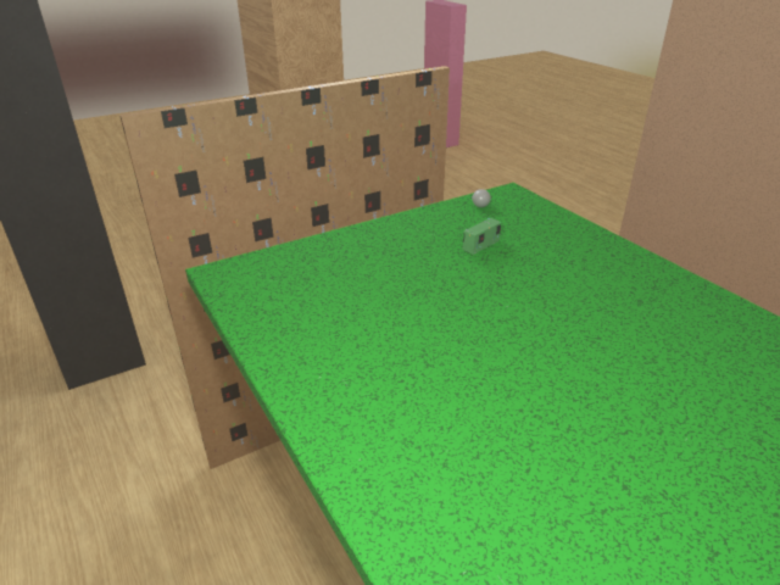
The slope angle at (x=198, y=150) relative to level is 90 deg.
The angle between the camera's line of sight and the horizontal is 33 deg.
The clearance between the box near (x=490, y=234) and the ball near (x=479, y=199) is 12.1 centimetres.
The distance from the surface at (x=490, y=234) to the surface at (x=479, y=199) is 16.4 centimetres.
